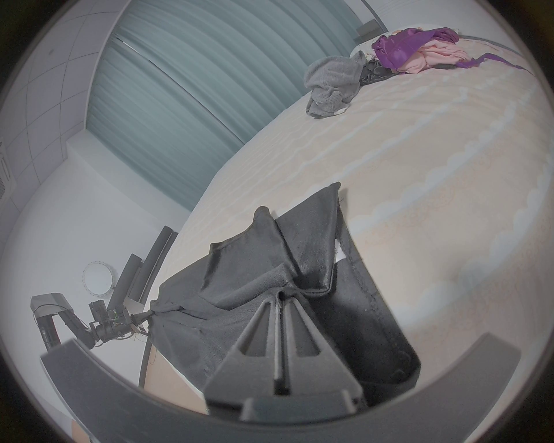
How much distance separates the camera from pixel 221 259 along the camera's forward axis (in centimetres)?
22.2

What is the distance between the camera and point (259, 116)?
1.30 metres

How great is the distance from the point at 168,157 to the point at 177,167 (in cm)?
19.1

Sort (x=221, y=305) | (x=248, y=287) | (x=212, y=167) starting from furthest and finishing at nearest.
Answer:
(x=212, y=167)
(x=221, y=305)
(x=248, y=287)

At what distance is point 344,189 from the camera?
151 mm

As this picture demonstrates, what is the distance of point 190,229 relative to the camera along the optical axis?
0.65 meters

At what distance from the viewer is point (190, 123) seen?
52.75 inches

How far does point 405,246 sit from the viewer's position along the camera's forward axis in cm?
8.3

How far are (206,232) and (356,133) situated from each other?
434 mm

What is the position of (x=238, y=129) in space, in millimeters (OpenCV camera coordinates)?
(-411, -989, 1410)

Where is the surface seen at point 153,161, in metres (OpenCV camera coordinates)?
(-1.783, -0.872, 1.686)

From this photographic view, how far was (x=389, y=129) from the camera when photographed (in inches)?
5.77

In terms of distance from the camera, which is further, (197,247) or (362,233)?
(197,247)

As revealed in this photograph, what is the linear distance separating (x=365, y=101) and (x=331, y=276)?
0.35 metres

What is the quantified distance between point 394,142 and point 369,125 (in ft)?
0.24

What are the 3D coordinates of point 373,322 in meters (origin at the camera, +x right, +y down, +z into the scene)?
(0.059, 0.061, 0.071)

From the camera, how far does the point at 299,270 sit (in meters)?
0.12

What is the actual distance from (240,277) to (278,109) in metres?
1.58

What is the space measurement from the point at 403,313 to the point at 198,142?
2030 millimetres

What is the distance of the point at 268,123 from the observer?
1348 millimetres

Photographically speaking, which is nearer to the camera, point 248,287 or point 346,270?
point 346,270

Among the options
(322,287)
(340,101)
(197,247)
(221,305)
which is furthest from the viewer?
(197,247)

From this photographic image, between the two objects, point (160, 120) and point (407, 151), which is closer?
point (407, 151)
